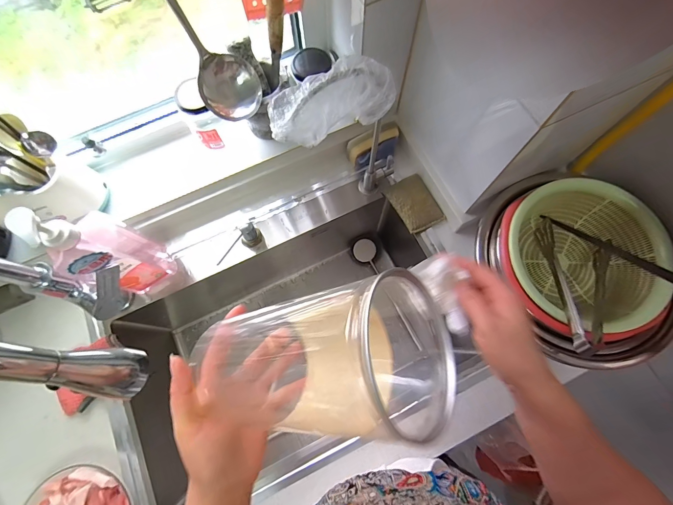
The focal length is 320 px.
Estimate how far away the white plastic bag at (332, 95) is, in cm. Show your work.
Opposite edges: (269, 125), (393, 77)
Physical size ≈ 16.0 cm
Apparent size = √((393 − 269)² + (125 − 77)²) = 133 px
Depth = focal length × physical size ÷ apparent size = 320 × 16.0 ÷ 133 = 38.5 cm
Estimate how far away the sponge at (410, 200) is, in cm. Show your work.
Opposite edges: (399, 181), (429, 228)
Physical size ≈ 11.1 cm
Apparent size = √((429 − 399)² + (228 − 181)²) = 56 px
Depth = focal length × physical size ÷ apparent size = 320 × 11.1 ÷ 56 = 63.4 cm
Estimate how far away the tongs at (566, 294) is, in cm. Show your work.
Opposite edges: (539, 221), (583, 352)
Physical size ≈ 21.1 cm
Apparent size = √((583 − 539)² + (352 − 221)²) = 138 px
Depth = focal length × physical size ÷ apparent size = 320 × 21.1 ÷ 138 = 48.9 cm
